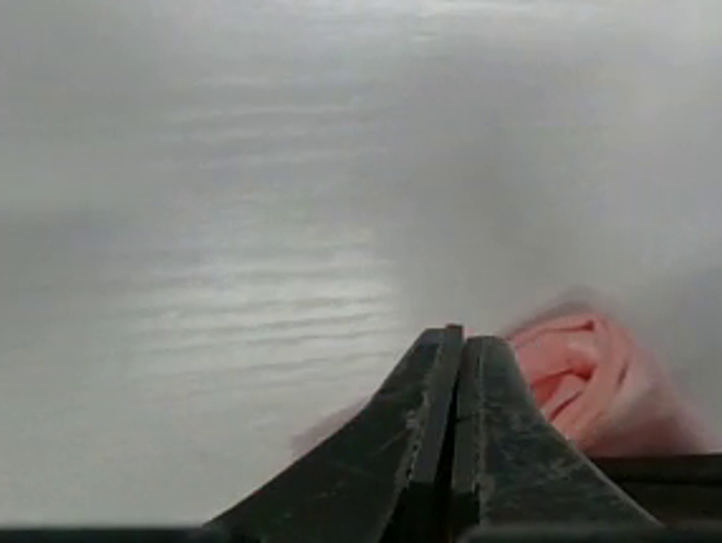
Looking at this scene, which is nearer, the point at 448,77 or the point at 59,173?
the point at 59,173

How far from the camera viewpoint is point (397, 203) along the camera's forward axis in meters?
0.220

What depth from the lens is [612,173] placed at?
243 mm

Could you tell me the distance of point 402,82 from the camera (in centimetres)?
21.2

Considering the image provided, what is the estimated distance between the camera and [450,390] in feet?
0.378

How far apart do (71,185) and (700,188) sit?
16.0 centimetres

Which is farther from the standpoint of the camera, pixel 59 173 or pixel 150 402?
pixel 150 402

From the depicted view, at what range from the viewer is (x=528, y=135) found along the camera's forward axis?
0.229 metres

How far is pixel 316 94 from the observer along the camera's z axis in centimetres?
20.5

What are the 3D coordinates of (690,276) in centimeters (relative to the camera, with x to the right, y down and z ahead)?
(9.2, 0.1, 26.7)

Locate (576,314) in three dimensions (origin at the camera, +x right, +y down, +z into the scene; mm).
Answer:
(56, 11, 253)

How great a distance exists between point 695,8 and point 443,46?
0.073 meters

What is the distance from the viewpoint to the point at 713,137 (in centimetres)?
25.4

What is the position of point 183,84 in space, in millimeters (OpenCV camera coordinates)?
(-33, -36, 193)

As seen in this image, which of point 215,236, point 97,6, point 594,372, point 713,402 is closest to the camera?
point 97,6

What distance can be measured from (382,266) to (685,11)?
0.100 m

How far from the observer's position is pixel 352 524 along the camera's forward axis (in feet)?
0.259

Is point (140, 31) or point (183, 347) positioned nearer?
point (140, 31)

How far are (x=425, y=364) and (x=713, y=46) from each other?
6.32 inches

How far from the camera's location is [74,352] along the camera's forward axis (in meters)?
0.201

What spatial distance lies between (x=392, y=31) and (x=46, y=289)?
8.5 centimetres

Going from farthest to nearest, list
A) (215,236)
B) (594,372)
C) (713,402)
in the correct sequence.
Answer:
(713,402)
(594,372)
(215,236)

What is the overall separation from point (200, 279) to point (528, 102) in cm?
8.4
